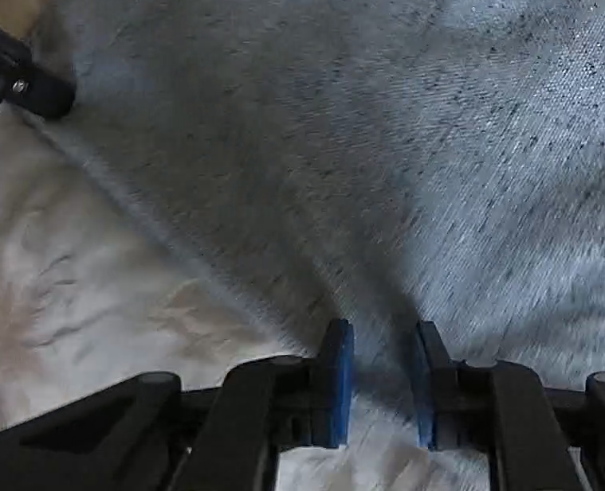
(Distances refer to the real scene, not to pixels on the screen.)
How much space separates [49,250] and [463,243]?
0.504 feet

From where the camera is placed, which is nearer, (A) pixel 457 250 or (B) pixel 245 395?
(B) pixel 245 395

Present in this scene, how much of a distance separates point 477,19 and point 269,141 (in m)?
0.076

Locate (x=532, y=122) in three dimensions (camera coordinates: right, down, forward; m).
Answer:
(0.064, -0.034, 0.156)

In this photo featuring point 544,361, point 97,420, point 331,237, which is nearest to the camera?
point 97,420

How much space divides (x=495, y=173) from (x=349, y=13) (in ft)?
0.245

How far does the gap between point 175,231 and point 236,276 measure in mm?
29

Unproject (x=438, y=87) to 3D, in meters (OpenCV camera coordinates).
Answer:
(0.039, -0.046, 0.167)

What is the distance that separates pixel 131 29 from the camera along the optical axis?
0.225 metres

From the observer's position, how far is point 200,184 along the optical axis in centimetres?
18.6

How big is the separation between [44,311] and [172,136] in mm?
82

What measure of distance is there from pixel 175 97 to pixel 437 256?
0.112m

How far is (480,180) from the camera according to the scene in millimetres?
157

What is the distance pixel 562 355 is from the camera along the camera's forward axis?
0.137m

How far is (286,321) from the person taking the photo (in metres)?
0.162

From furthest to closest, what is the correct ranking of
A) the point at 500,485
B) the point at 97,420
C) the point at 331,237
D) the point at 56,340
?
the point at 56,340 > the point at 331,237 > the point at 97,420 > the point at 500,485

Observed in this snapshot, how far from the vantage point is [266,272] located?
169 mm

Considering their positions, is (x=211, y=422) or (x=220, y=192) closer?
(x=211, y=422)

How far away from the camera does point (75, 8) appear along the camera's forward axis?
24.2 cm

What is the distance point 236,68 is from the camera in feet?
0.652

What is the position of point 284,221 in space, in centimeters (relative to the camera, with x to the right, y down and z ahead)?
(-0.5, -0.7, 17.2)

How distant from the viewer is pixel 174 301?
7.49 inches

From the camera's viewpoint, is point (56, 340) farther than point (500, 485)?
Yes
